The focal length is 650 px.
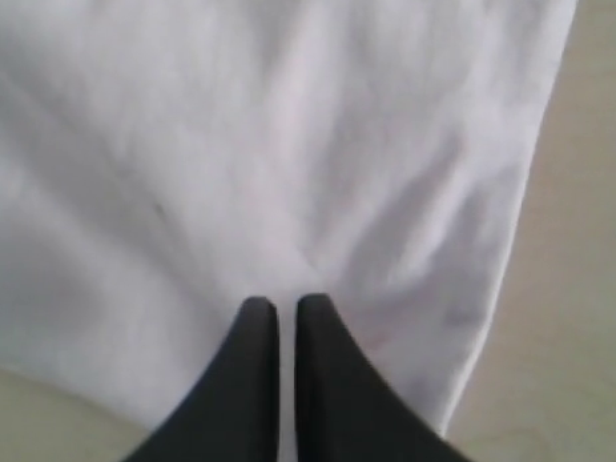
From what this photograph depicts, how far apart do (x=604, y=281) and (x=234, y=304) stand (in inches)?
3.31

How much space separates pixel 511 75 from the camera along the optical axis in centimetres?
14.4

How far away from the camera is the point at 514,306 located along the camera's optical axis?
0.154 meters

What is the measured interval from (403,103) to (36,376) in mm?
111

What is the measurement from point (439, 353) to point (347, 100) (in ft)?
0.202

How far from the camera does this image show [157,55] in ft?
0.485

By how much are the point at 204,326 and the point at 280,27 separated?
0.242ft

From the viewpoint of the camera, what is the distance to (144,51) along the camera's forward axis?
0.148 m

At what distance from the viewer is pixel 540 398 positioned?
157 millimetres

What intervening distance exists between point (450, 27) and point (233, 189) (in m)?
0.061

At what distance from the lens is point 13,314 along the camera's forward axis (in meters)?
0.163

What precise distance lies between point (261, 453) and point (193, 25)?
105 millimetres

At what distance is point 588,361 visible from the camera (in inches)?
6.10

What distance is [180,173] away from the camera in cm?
15.2

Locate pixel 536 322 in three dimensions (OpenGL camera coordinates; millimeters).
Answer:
(52, -21, -155)

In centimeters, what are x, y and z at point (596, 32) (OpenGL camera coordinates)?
(6.3, 4.3, -14.3)

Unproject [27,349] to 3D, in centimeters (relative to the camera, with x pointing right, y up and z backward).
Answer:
(-6.9, -2.9, -16.4)

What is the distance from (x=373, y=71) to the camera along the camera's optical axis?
14.5 cm
